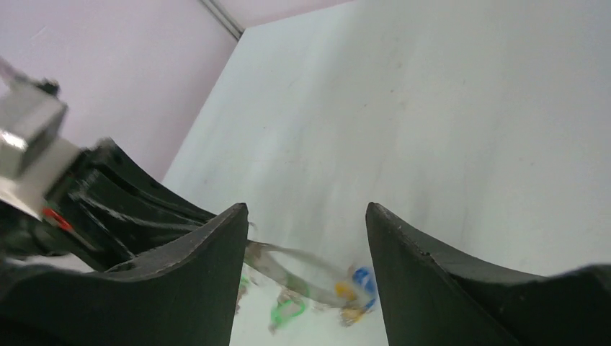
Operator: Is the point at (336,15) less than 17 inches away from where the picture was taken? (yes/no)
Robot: no
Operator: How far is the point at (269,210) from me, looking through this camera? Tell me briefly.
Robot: The point at (269,210) sits about 20.4 inches away.
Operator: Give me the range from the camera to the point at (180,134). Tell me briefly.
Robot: 33.4 inches, roughly.
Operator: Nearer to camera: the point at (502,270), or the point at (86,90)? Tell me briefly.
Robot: The point at (502,270) is nearer the lens.
